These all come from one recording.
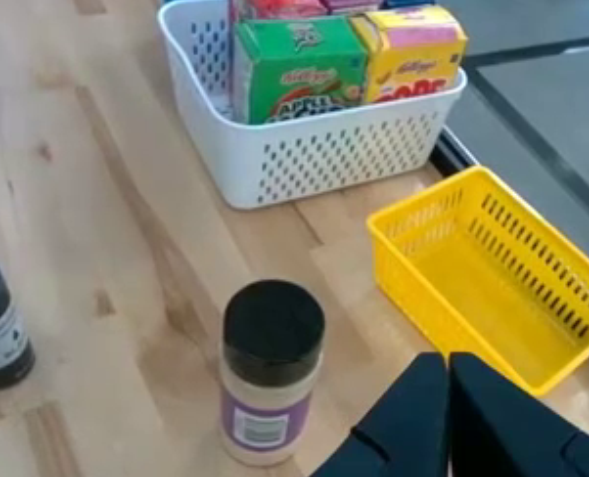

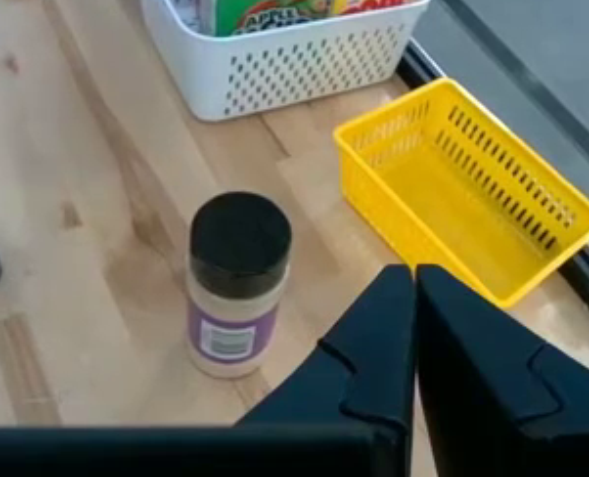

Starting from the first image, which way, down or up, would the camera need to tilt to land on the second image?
down
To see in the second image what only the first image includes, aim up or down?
up
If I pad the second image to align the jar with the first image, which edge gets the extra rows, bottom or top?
top
